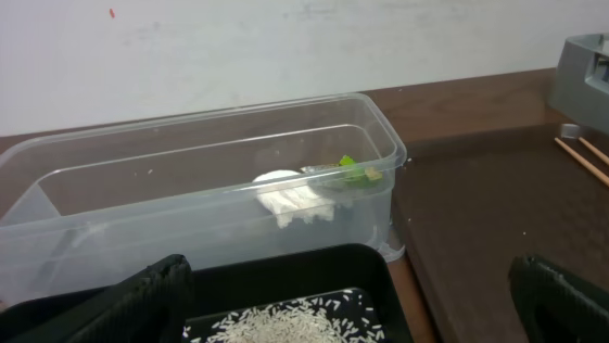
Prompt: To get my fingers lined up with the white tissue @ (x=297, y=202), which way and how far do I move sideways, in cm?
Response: left 3.8cm

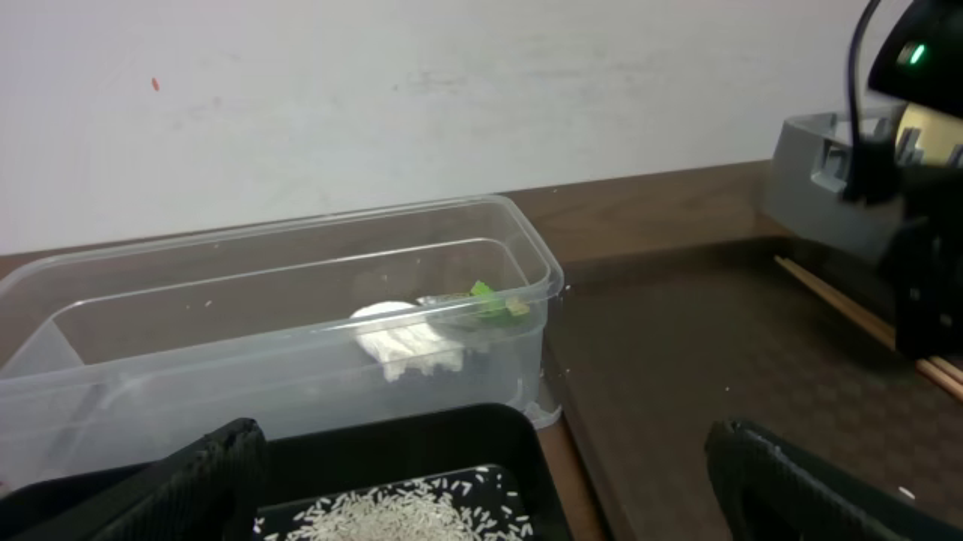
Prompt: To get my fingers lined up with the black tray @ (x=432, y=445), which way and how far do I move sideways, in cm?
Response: left 2.8cm

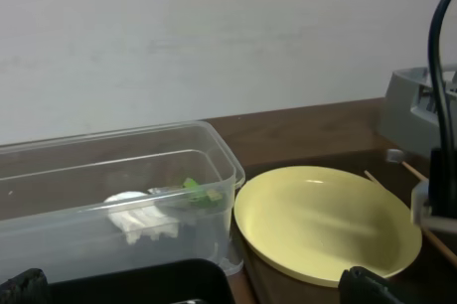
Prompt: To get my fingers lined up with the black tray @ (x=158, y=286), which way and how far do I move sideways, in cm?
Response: left 2.8cm

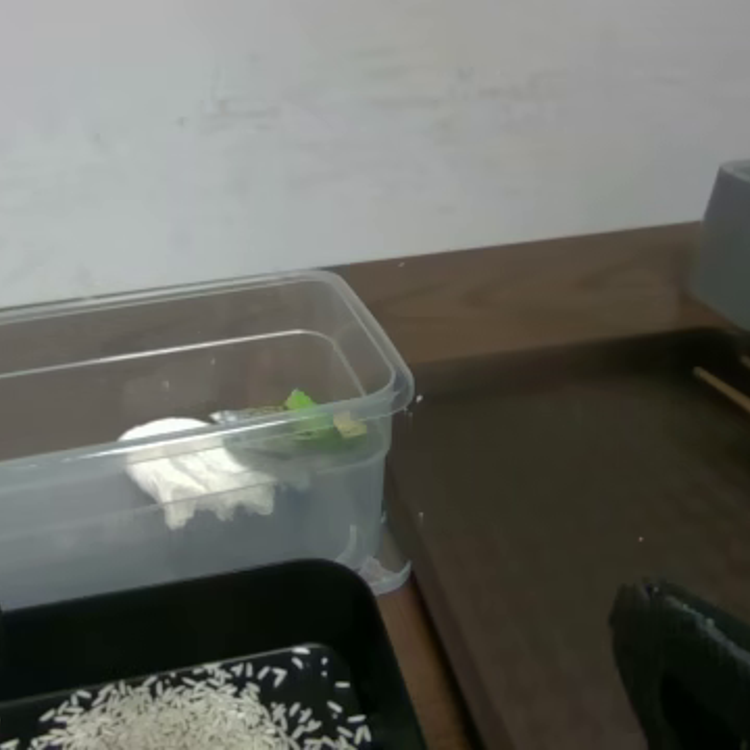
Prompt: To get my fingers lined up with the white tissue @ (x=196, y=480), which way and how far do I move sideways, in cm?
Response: left 4.1cm

